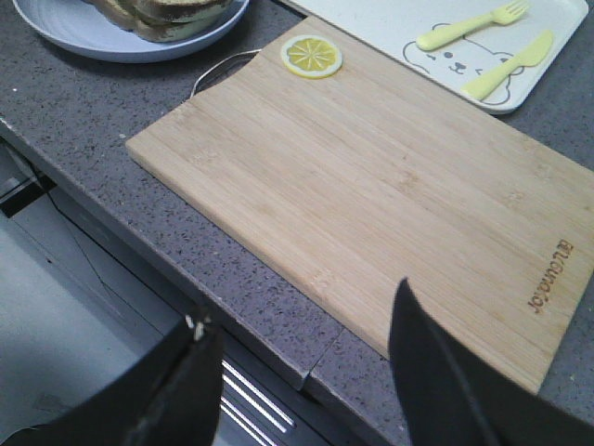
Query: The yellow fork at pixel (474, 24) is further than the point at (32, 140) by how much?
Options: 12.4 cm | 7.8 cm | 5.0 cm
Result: 12.4 cm
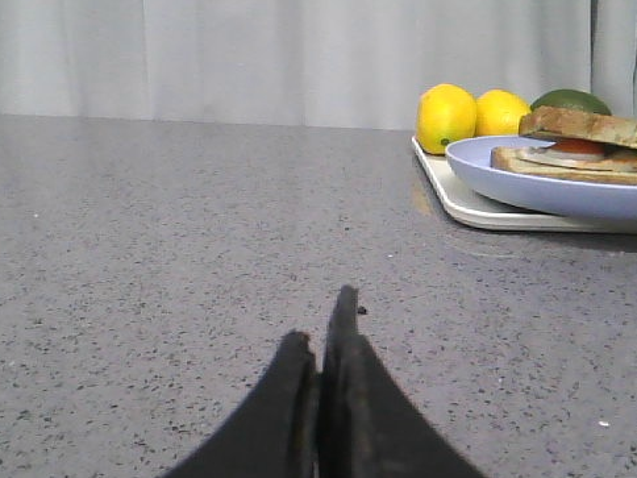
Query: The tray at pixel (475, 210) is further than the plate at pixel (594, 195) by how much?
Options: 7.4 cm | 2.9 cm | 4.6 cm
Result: 7.4 cm
